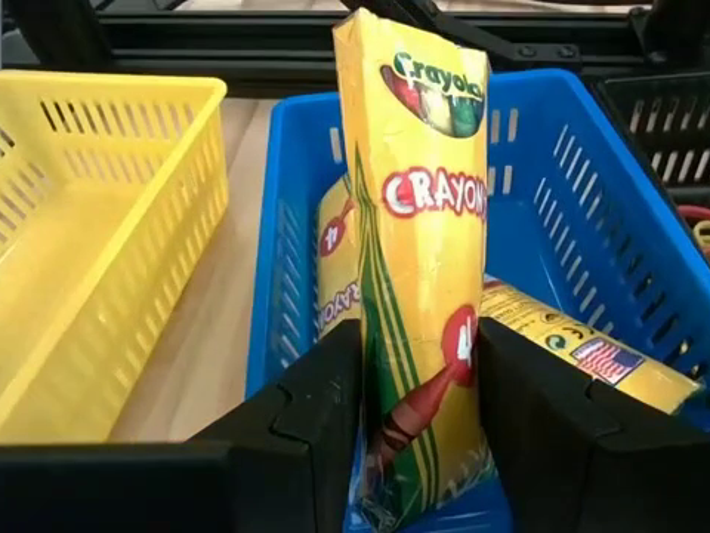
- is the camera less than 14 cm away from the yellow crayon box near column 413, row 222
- Yes
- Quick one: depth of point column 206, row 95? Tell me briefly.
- 20.0 cm.
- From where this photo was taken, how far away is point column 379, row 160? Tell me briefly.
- About 8.1 cm.
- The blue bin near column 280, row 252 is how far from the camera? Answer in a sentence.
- I'd estimate 13.9 cm.
